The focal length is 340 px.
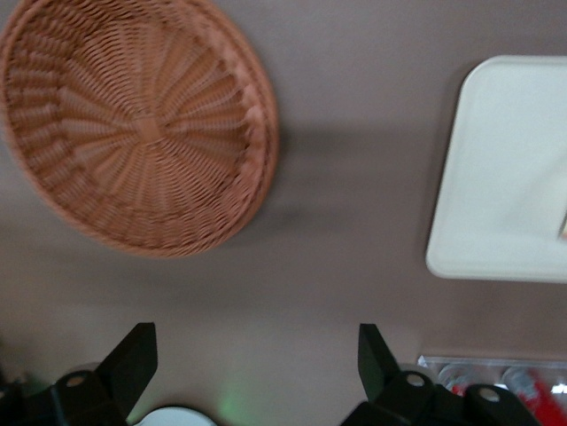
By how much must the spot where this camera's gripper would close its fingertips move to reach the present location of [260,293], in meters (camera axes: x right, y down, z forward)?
(-0.024, 0.056, 0.332)

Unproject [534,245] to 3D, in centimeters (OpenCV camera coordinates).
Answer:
(32.3, 3.6, 44.3)

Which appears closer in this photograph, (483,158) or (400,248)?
(483,158)

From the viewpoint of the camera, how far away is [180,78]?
368 mm

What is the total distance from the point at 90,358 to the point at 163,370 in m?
0.122

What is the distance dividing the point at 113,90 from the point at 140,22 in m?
0.078

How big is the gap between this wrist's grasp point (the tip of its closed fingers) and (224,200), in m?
0.272

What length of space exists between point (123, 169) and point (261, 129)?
187mm

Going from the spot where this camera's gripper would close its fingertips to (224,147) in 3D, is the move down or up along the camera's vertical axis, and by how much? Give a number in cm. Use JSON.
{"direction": "up", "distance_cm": 13.3}

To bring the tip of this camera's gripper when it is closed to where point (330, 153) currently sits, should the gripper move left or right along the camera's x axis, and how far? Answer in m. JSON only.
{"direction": "right", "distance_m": 0.065}

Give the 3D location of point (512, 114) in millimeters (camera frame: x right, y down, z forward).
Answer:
(251, -114, 378)

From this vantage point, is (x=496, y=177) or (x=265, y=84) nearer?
(x=265, y=84)

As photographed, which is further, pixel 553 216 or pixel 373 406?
pixel 553 216

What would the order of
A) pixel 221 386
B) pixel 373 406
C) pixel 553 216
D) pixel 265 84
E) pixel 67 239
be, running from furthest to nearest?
1. pixel 221 386
2. pixel 67 239
3. pixel 553 216
4. pixel 265 84
5. pixel 373 406

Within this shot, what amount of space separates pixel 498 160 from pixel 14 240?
2.104 feet

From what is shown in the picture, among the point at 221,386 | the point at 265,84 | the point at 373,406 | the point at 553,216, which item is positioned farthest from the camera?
the point at 221,386

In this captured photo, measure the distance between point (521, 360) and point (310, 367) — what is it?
322 mm

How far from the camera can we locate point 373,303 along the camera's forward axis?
0.493 m

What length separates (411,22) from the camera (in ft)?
1.141

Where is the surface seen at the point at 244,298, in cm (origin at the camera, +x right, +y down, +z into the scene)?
(-6.0, 11.8, 50.0)

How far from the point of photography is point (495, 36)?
0.349 m

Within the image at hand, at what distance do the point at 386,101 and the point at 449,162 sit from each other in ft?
0.347

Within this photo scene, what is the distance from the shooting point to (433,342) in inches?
20.35

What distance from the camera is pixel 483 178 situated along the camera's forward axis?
0.409m

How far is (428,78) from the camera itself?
0.368 metres

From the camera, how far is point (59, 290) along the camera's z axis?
512 mm

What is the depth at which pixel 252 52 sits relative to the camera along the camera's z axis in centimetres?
31.5
